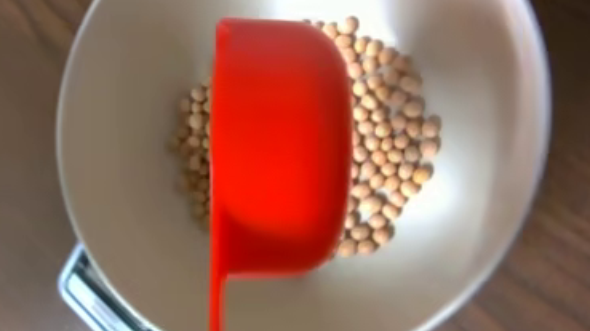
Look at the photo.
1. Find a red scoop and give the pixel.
column 280, row 149
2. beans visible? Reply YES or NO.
YES
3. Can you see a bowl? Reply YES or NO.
YES
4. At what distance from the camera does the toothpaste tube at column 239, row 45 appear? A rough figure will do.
not found
